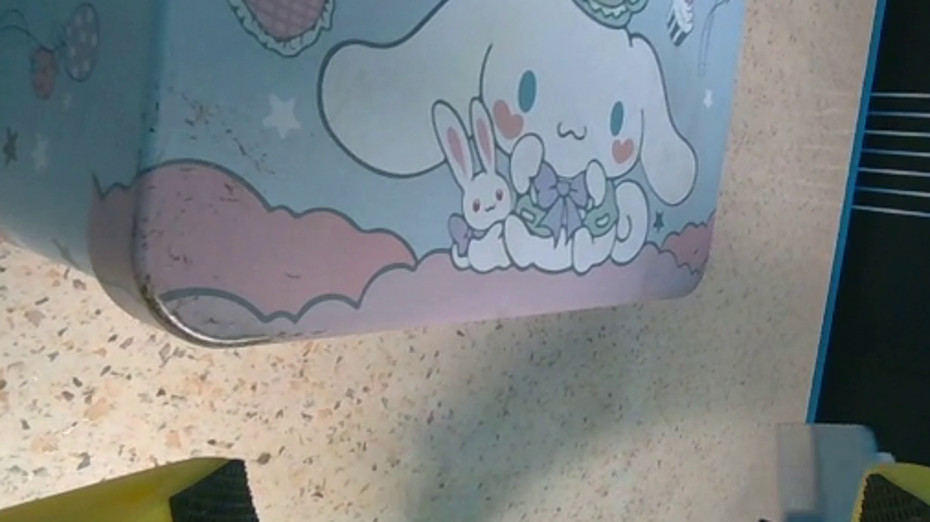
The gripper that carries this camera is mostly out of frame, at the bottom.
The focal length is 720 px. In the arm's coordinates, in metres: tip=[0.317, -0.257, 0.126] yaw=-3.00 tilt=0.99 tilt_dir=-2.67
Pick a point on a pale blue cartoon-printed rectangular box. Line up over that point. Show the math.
Pale blue cartoon-printed rectangular box: at (348, 61)
Where the gripper would land: (127, 327)
Gap right in the image ≈ 0.004 m
Gap up in the image ≈ 0.056 m
Image right, in the arm's axes = (cos(yaw), sin(yaw)) = (cos(-3.00), sin(-3.00)) = (-0.990, -0.141)
Image up, in the arm's axes = (-sin(yaw), cos(yaw)) = (0.141, -0.990)
Move = gap right * image right + gap up * image up = 0.004 * (-0.990, -0.141) + 0.056 * (0.141, -0.990) = (0.004, -0.056) m
New position = tip + move = (0.317, -0.257) + (0.004, -0.056) = (0.321, -0.313) m
Distance to move = sqrt(0.004^2 + (-0.056)^2) = 0.056 m
Lined up before moving (within 0.02 m)? 0.056 >= 0.02, so no
